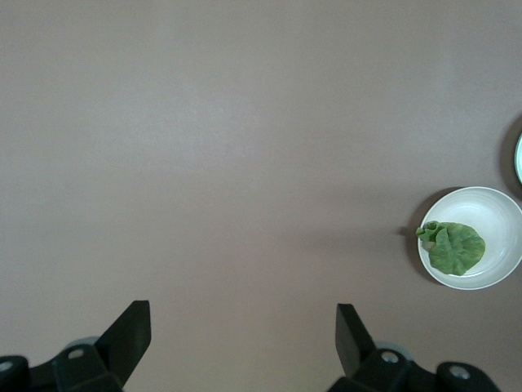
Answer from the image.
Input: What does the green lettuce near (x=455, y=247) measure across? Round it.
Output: 4 inches
